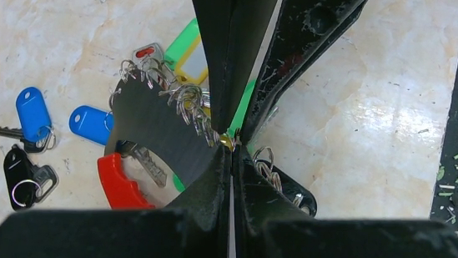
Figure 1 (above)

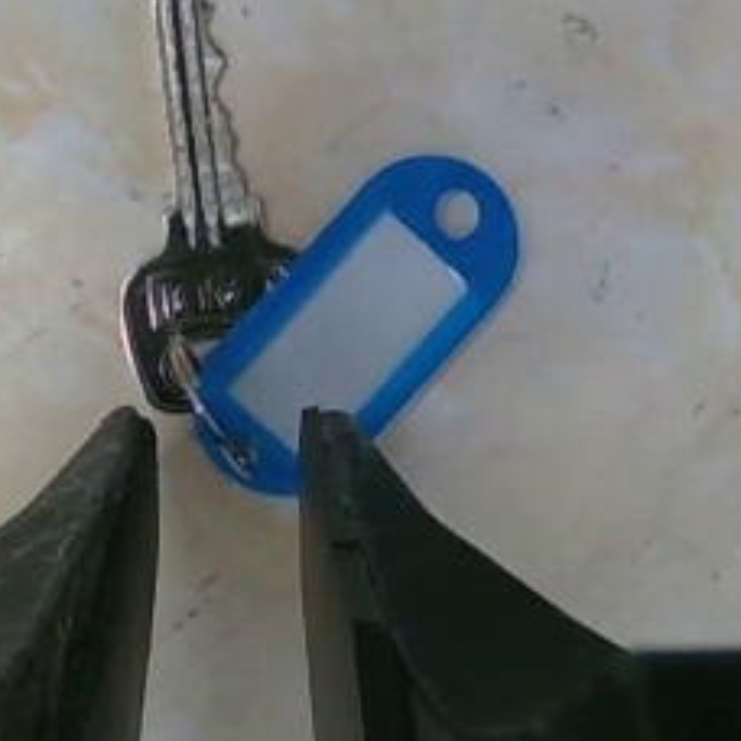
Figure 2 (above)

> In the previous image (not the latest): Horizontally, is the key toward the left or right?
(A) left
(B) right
A
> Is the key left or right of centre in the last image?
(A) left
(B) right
A
